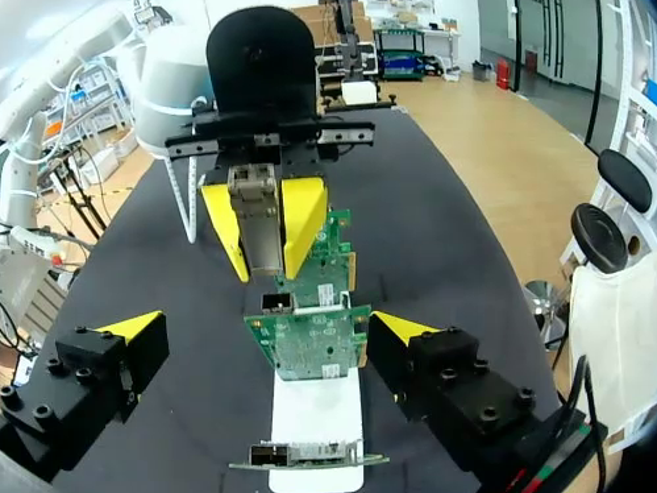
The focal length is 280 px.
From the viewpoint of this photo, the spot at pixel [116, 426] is 188 millimetres away.
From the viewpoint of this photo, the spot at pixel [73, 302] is 304 millimetres away.
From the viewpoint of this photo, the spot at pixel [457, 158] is 1853 millimetres away.
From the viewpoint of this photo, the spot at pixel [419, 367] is 78 millimetres away.
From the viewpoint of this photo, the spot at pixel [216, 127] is 153 millimetres away.
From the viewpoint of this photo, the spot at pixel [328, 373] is 212 millimetres away.
